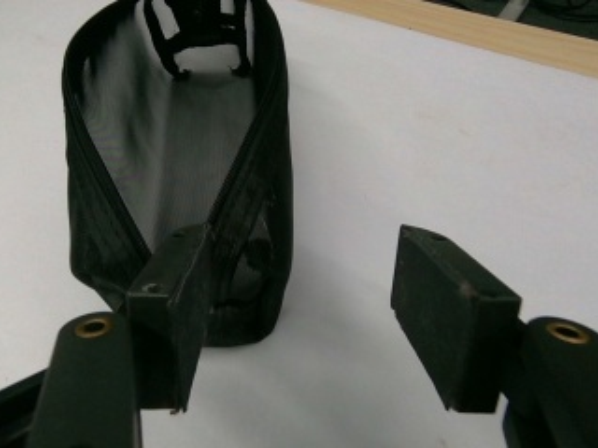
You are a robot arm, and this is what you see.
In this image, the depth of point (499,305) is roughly 7 cm.
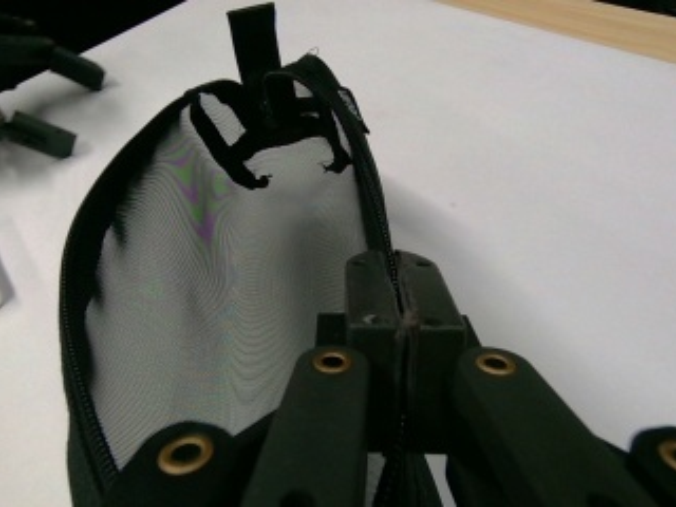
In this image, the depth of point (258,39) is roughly 19 cm.
